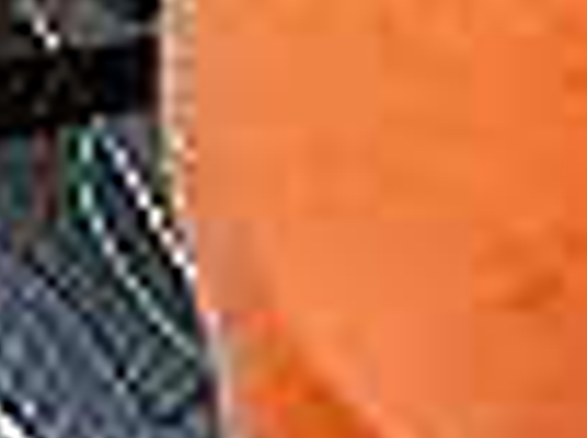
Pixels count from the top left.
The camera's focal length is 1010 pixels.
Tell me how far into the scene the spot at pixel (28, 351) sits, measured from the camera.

Approximately 112.2 centimeters.

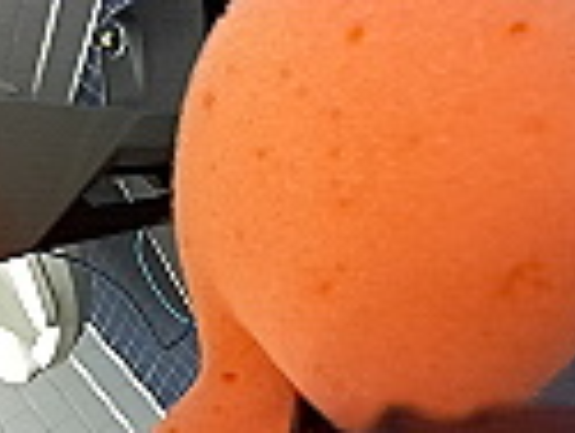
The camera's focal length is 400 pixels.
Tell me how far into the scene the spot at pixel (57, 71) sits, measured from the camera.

Approximately 109.1 centimeters.

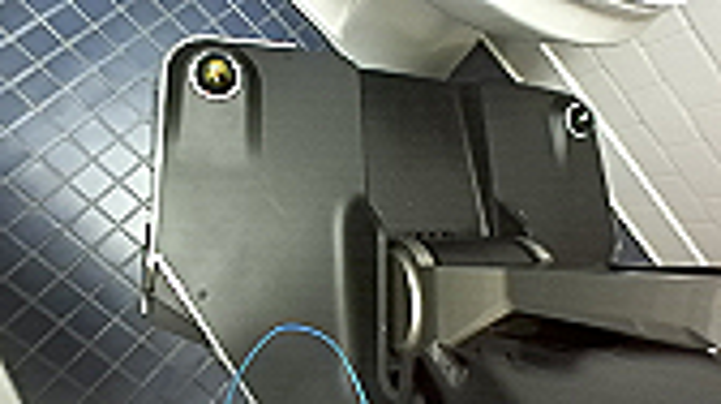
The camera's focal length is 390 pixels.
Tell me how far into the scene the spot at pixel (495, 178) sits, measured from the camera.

Approximately 53.1 centimeters.

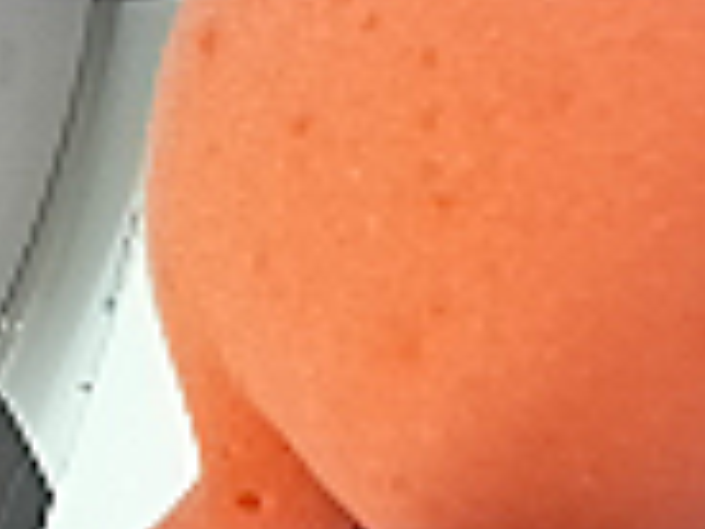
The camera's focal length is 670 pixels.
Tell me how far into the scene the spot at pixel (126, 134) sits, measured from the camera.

Approximately 29.5 centimeters.

